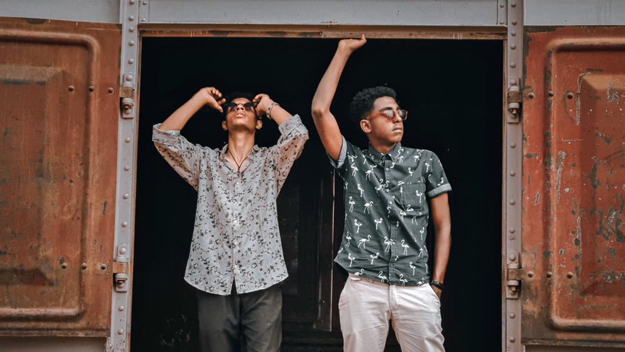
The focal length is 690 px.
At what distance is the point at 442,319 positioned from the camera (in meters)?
4.96

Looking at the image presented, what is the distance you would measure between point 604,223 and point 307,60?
8.06 ft

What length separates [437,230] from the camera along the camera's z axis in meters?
3.61

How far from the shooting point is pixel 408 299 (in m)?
3.36

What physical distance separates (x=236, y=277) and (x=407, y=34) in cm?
151

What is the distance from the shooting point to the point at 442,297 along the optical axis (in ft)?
16.1

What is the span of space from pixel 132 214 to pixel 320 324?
192 centimetres

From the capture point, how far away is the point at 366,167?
11.8 ft

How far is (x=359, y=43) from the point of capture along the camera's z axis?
3.52 metres

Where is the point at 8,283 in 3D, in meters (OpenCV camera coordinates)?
(-1.49, 0.53, 3.39)

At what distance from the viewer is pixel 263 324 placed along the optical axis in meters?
3.54

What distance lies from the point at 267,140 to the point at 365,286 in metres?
1.89

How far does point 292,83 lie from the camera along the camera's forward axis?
509 centimetres

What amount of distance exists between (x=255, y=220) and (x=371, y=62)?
74.2 inches

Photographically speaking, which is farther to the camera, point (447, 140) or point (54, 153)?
point (447, 140)

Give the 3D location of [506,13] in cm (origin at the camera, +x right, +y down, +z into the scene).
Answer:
(97, -81, 345)

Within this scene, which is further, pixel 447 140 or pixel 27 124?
pixel 447 140

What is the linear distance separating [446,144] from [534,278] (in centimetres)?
188

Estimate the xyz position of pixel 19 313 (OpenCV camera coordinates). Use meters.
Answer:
(-1.43, 0.67, 3.37)

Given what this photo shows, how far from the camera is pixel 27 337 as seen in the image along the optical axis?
134 inches

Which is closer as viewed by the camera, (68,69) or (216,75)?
(68,69)
